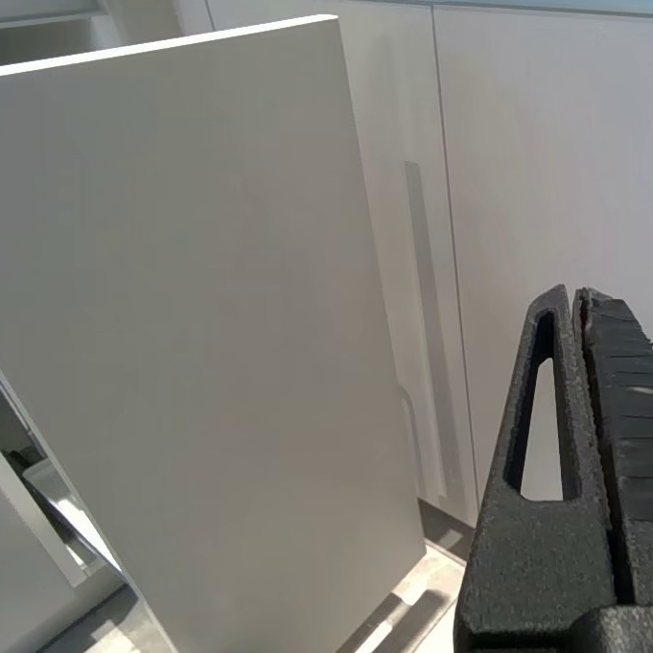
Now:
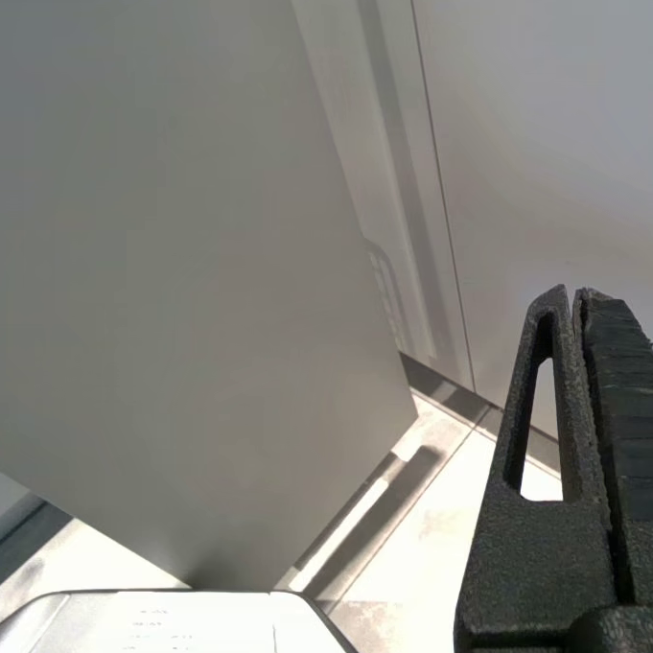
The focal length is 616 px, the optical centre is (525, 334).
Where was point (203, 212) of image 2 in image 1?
[286, 334]
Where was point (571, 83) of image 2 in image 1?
[563, 248]
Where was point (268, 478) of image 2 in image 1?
[289, 590]
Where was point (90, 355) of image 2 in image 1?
[186, 435]
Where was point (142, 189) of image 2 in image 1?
[251, 310]
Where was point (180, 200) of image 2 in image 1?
[273, 322]
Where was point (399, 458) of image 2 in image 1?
[404, 602]
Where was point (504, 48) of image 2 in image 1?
[516, 225]
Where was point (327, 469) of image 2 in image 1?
[340, 594]
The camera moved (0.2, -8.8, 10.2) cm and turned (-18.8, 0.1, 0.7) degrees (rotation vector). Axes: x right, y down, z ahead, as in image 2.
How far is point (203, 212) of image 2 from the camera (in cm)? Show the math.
Same point in image 1: (286, 334)
Lens distortion: small
Without the rotation = (286, 334) rotated by (18.8, -0.1, -0.7) degrees = (270, 127)
Parallax in y = 127 - 212 = -85 px
Pixels from centre = 127 - 334 = -207 px
Depth = (focal length * move down - pixels from centre * move ahead) / parallax = (616 * (-8.8) - (-207) * 10.2) / (-85) = (-5420.8 - (-2111.4)) / (-85) = -3309.4 / (-85) = 38.9 cm
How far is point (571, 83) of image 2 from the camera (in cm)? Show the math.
Same point in image 1: (563, 248)
Lens distortion: small
Without the rotation = (563, 248) rotated by (18.8, -0.1, -0.7) degrees = (563, 23)
Parallax in y = 23 - 83 = -60 px
Pixels from centre = 23 - 334 = -311 px
Depth = (focal length * move down - pixels from centre * move ahead) / parallax = (616 * (-8.8) - (-311) * 10.2) / (-60) = (-5420.8 - (-3172.2)) / (-60) = -2248.6 / (-60) = 37.5 cm
